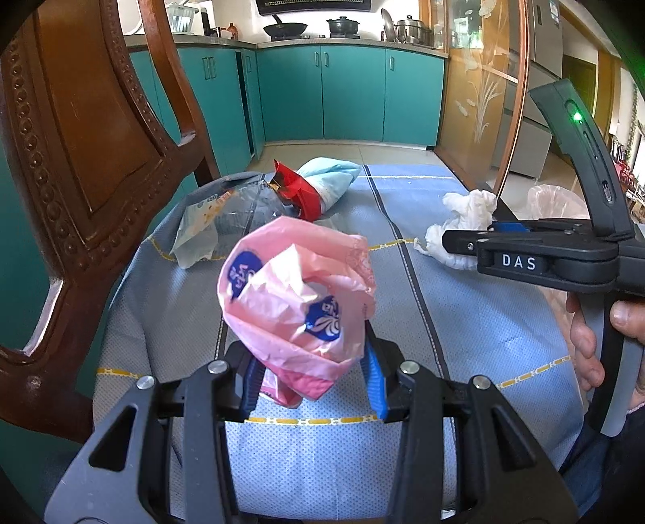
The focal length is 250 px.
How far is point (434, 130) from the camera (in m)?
1.47
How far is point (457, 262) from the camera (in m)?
0.18
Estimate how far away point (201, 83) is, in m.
0.68
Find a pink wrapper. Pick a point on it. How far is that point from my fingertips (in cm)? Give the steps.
Where the fingertips would meet: pixel (312, 324), depth ≈ 13.1 cm
Pink wrapper: pixel (296, 286), depth ≈ 7.7 cm
Ahead = object depth - fingertip depth = 7.7 - 13.1 = -5.4 cm
Right of the fingertips ≈ -0.5 cm
Down from the fingertips ≈ -2.6 cm
Total distance = √(ahead² + right² + down²) = √((-5.4)² + (-0.5)² + (-2.6)²) = 6.0 cm
